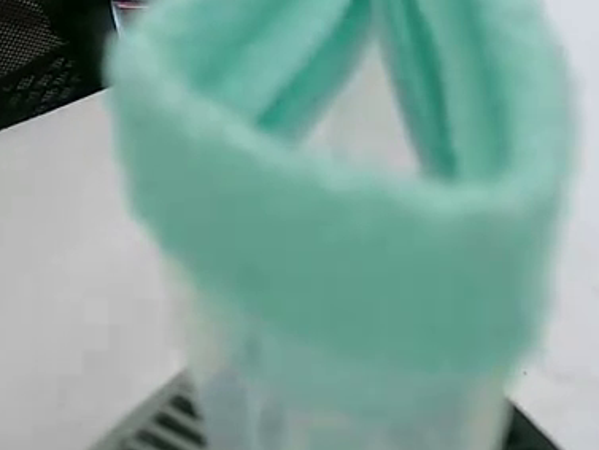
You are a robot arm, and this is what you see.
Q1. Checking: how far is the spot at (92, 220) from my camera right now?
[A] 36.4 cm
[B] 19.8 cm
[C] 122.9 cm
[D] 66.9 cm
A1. A

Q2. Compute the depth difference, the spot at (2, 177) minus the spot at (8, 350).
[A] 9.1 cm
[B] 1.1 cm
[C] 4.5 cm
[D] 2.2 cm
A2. A

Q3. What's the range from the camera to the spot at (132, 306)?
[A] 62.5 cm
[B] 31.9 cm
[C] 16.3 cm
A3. B

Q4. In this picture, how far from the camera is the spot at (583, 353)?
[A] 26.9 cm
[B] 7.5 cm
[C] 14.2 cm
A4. A

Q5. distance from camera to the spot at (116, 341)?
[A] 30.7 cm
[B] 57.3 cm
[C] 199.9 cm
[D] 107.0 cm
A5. A

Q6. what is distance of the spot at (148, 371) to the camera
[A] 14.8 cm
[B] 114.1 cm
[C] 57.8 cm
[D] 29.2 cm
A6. D

